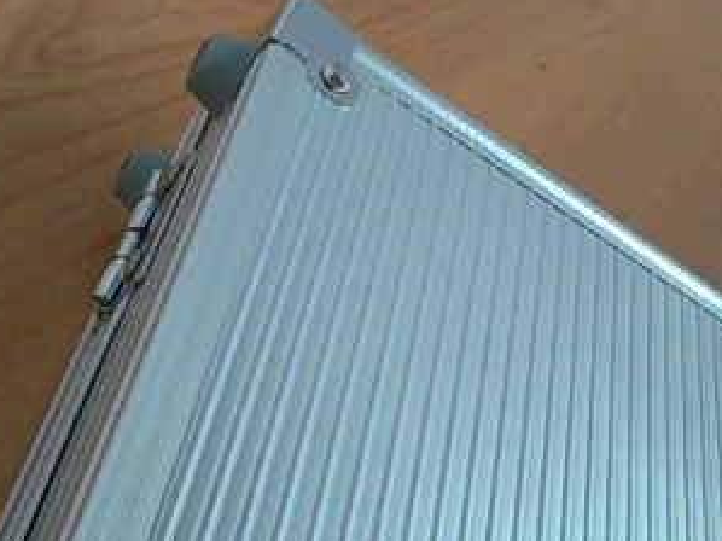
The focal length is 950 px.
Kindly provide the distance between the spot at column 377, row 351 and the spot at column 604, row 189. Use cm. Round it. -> around 22 cm
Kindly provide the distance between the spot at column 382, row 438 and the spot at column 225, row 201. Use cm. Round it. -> around 4 cm
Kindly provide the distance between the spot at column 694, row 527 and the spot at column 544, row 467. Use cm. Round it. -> around 3 cm
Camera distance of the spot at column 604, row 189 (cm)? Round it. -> around 33 cm
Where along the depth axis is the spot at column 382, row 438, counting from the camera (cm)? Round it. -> around 13 cm
